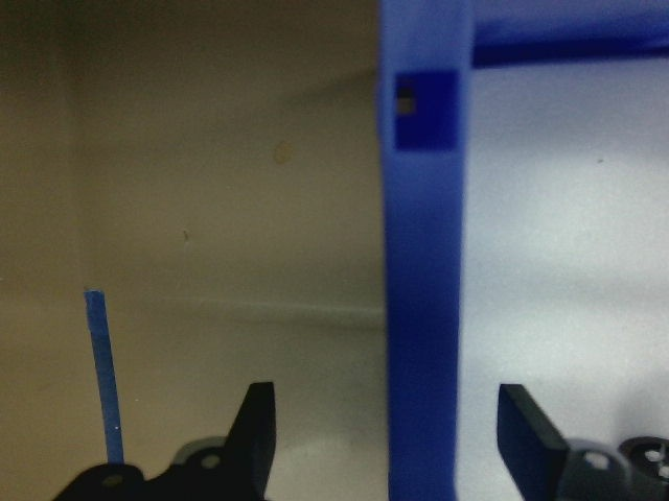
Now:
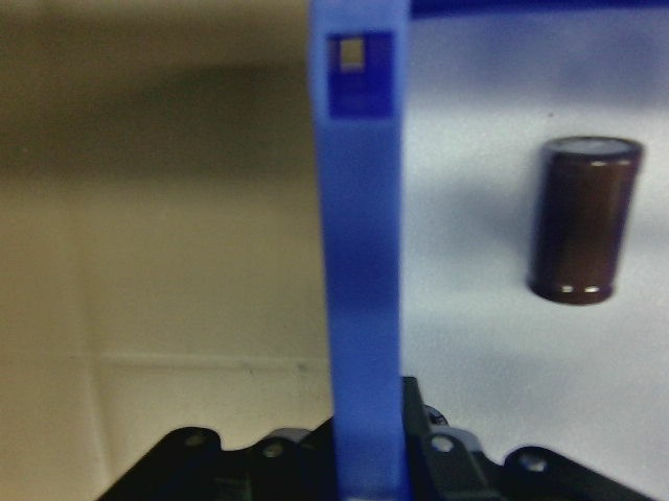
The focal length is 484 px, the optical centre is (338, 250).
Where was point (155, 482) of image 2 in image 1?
on the gripper
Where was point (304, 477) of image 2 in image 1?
on the gripper
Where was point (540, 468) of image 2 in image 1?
on the gripper
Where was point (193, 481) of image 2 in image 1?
on the gripper
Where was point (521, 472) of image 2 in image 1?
on the gripper
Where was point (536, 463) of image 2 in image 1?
on the gripper
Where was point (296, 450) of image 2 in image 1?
on the gripper
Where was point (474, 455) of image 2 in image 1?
on the gripper
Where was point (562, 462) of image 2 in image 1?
on the gripper
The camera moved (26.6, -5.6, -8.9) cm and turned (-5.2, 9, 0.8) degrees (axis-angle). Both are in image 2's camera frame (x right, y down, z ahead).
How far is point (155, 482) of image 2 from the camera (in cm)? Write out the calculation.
Same point in image 1: it moves with the camera, so can't triangulate
Estimated depth ~ 9.9 cm
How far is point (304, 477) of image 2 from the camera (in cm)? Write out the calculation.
Same point in image 1: it moves with the camera, so can't triangulate
Estimated depth ~ 10.2 cm
